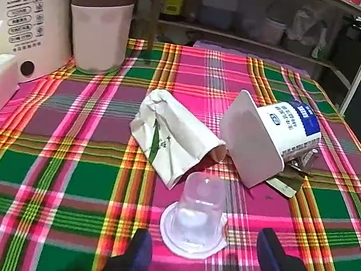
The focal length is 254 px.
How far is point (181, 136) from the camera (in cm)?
19.0
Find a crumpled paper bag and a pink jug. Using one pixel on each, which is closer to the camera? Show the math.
Crumpled paper bag: pixel (174, 137), depth ~ 19.5 cm
Pink jug: pixel (102, 21), depth ~ 24.9 cm
Depths: 19.5 < 24.9
Answer: crumpled paper bag
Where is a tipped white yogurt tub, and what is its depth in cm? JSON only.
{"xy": [269, 137], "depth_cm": 16.1}
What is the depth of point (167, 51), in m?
0.381
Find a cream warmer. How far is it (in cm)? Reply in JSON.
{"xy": [30, 13], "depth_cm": 20.9}
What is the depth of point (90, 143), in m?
0.207
